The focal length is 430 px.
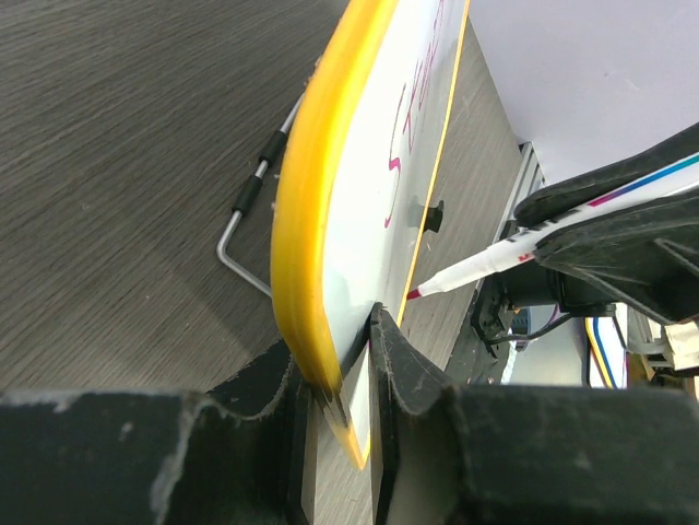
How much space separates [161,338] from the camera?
0.213m

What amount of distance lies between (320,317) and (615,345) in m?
1.058

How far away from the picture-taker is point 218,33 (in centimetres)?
26.5

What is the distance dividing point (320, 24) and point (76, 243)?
259 mm

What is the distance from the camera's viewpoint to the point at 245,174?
266 mm

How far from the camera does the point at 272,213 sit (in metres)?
0.279

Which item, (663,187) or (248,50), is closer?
(663,187)

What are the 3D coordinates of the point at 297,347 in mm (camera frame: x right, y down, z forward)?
(-10, 15, 78)

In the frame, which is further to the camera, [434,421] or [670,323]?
[670,323]

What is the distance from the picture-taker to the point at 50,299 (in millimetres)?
180

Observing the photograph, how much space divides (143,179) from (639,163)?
0.215 metres

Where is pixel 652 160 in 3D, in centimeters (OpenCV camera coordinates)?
(10.0, -3.4, 14.0)

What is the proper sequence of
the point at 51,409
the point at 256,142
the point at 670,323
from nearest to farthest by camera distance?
the point at 51,409, the point at 670,323, the point at 256,142

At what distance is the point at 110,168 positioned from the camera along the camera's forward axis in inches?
8.08

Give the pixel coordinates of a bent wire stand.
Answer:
[248,194]

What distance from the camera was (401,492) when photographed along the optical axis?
0.200 ft

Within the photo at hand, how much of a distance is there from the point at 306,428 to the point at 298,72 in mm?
296

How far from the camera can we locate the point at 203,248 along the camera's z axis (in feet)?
0.780
